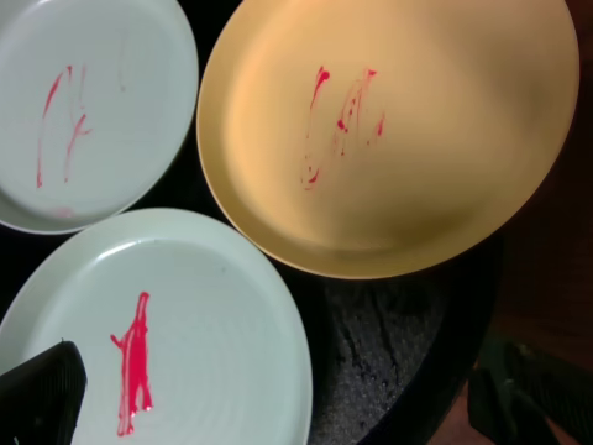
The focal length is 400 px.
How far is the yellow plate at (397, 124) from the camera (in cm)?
19.0
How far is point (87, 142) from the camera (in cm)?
26.4
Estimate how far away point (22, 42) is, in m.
0.283
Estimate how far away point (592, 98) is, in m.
0.205
